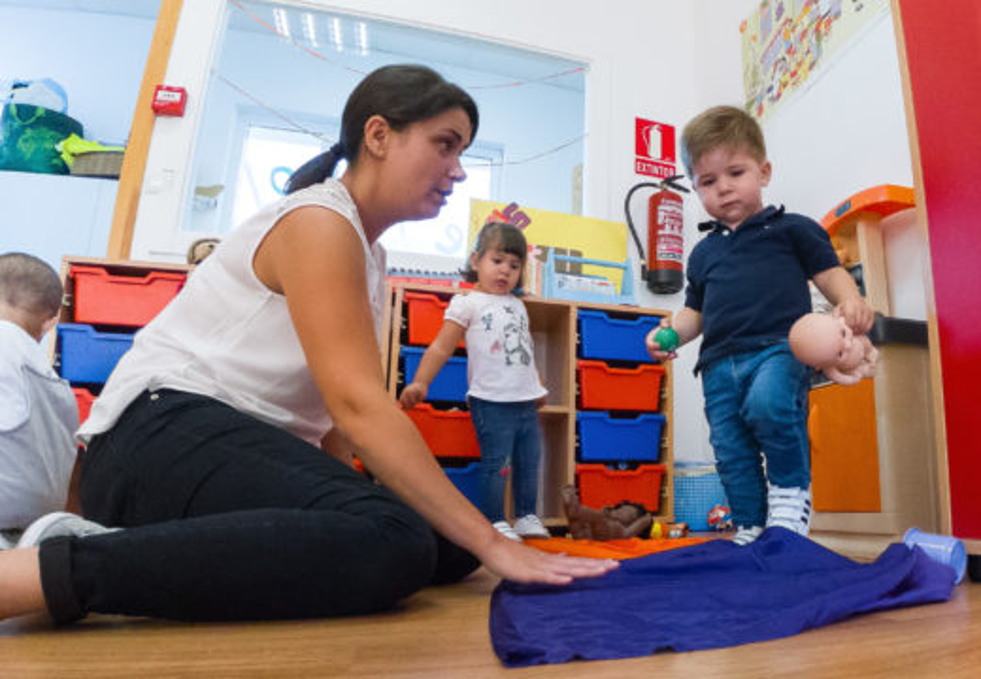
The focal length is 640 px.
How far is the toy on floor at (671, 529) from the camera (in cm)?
193.7
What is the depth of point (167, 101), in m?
2.470
